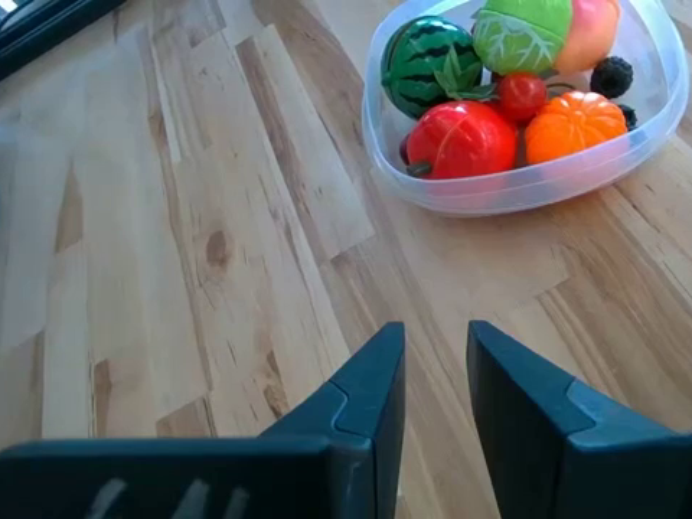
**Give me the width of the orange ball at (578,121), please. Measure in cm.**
3.3 cm

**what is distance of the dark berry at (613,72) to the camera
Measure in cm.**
27.7 cm

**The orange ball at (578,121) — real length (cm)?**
5.1 cm

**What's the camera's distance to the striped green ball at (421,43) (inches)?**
11.1 in

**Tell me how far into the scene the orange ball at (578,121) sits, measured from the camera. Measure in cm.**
25.4 cm

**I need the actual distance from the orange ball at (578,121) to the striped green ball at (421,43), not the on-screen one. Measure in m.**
0.104 m

